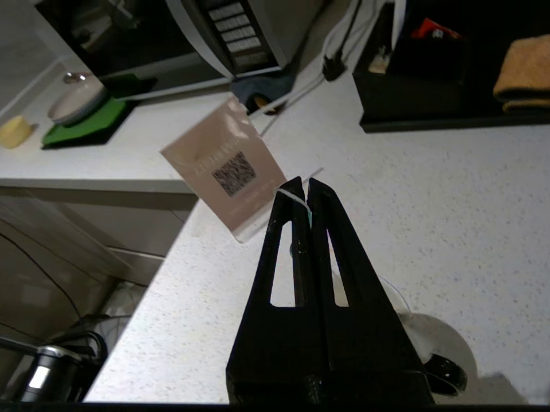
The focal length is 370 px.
**Question:** Say how much deeper pixel (32, 198) sits than pixel (365, 309). Use centimeters. A rough figure will do.
**Answer:** 105 cm.

**Question:** camera to pixel (78, 36) distance pls
Use centimeters. A rough figure will do.
**Answer:** 75 cm.

**Question:** Pixel (30, 110) vs pixel (154, 297), which is nearer the lens?
**Answer:** Pixel (154, 297).

**Question:** Is the gap between the camera and pixel (44, 262) smaller than 100 cm?
**Answer:** Nope.

